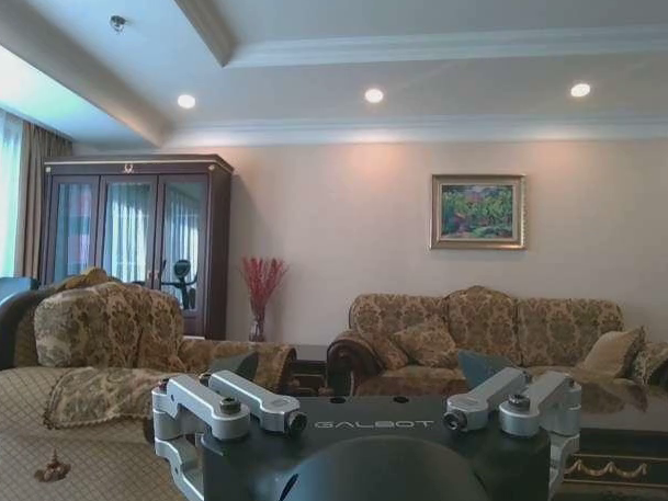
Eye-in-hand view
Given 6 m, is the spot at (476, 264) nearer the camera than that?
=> yep
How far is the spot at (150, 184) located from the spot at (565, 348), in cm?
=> 336.9 cm
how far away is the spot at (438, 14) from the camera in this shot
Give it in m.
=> 2.498 m
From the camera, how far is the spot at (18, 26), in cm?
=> 238.3 cm
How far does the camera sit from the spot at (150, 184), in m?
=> 3.442 m
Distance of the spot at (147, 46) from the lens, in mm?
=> 2683 mm
